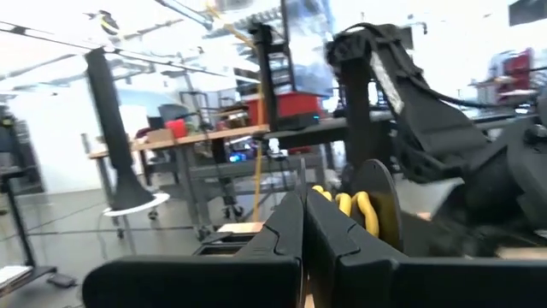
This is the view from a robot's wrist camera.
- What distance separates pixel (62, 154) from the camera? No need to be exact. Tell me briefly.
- Somewhere near 4.8 metres.
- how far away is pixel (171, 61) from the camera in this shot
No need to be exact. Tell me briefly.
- Somewhere near 5.1 metres.
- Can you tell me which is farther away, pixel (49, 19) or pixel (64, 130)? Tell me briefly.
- Pixel (64, 130), I'd say.
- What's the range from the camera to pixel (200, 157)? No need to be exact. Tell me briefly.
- 2.8 metres from the camera.
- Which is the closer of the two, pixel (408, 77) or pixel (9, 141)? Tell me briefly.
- Pixel (408, 77) is closer.
